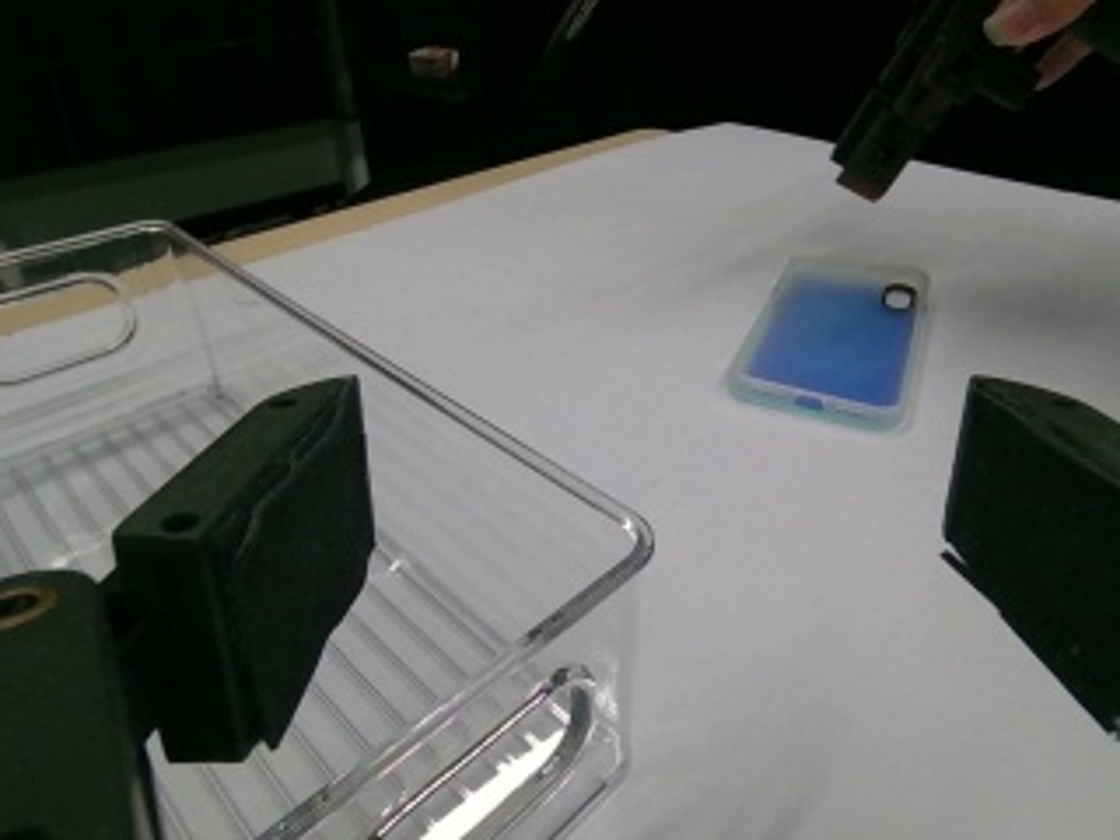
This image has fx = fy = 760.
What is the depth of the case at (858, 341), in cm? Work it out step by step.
True size ≈ 7.7 cm
Edge pixels: (756, 317), (916, 356)
Size in the image = √((916 - 756)² + (356 - 317)²) = 165 px
Depth = focal length · true size / size in the image = 760 · 7.7 / 165 = 35.5 cm
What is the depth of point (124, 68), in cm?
152.4
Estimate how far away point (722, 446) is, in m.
0.297
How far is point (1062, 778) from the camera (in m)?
0.185
